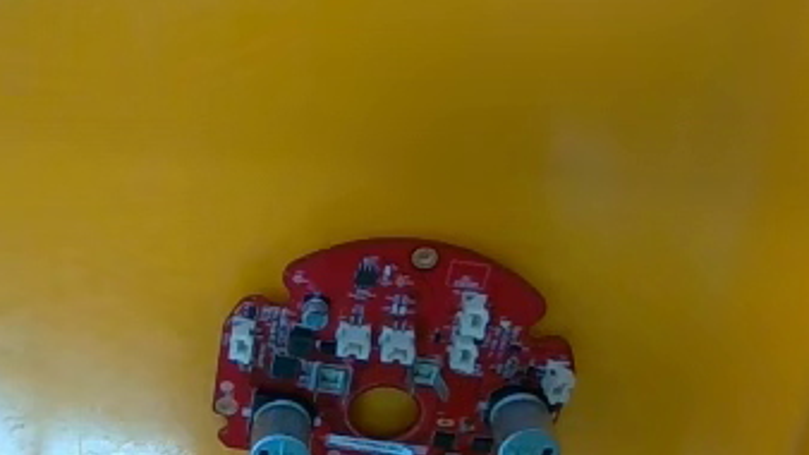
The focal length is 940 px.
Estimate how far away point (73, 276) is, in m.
0.24
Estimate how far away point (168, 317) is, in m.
0.25
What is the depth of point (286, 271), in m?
0.24
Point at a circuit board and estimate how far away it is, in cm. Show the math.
Position in the image: (458, 336)
Opposite edges: (216, 373), (573, 373)
Apparent span = 573 - 216 = 357 px
Actual span: about 9.2 cm
Depth = focal length * actual span / apparent span = 940 * 9.2 / 357 = 24.2 cm
